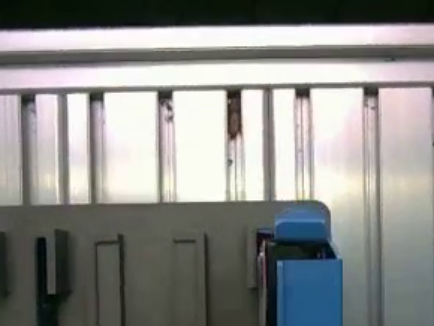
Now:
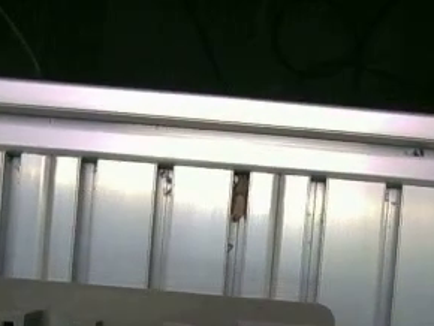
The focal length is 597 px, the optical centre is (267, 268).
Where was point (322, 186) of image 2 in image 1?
[307, 98]
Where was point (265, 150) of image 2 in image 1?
[253, 70]
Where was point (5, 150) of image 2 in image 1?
[20, 93]
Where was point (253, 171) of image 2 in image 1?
[244, 89]
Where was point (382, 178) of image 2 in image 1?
[359, 84]
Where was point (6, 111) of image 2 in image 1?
[18, 58]
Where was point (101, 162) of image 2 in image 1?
[107, 95]
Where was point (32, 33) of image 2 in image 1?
hidden
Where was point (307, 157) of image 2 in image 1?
[290, 72]
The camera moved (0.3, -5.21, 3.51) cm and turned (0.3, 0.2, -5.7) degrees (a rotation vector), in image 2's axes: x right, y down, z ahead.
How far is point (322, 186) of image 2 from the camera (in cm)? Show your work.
In image 1: (307, 98)
Lens distortion: small
Corrected for the turn = (307, 98) rotated by (-0.3, -0.2, 5.7) degrees = (321, 106)
Parallax in y = 106 - 186 = -80 px
Pixels from centre = 106 - 268 = -162 px
Depth = (focal length · move down - pixels from centre · move ahead) / parallax = (597 · (-5.21) - (-162) · 3.51) / (-80) = (-3110.37 - (-568.62)) / (-80) = -2541.75 / (-80) = 31.8 cm
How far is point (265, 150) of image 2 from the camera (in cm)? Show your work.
In image 1: (253, 70)
Lens distortion: small
Corrected for the turn = (253, 70) rotated by (-0.3, -0.2, 5.7) degrees = (270, 73)
Parallax in y = 73 - 150 = -77 px
Pixels from centre = 73 - 268 = -195 px
Depth = (focal length · move down - pixels from centre · move ahead) / parallax = (597 · (-5.21) - (-195) · 3.51) / (-77) = (-3110.37 - (-684.45)) / (-77) = -2425.92 / (-77) = 31.5 cm
